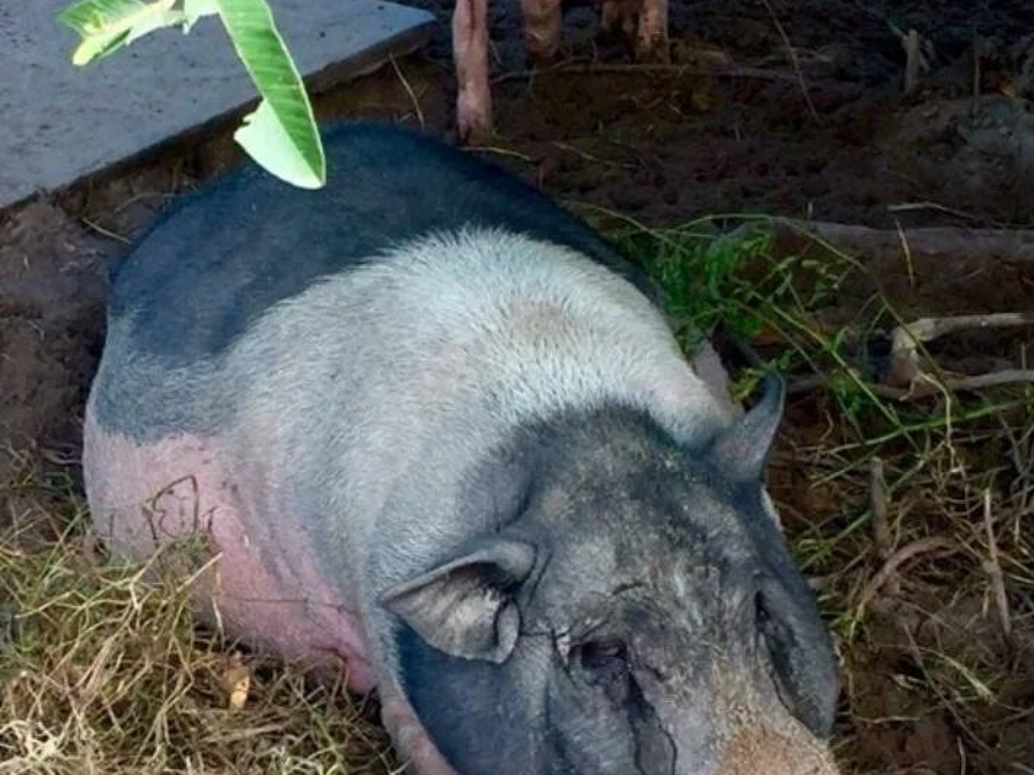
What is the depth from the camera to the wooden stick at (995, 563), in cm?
359.6
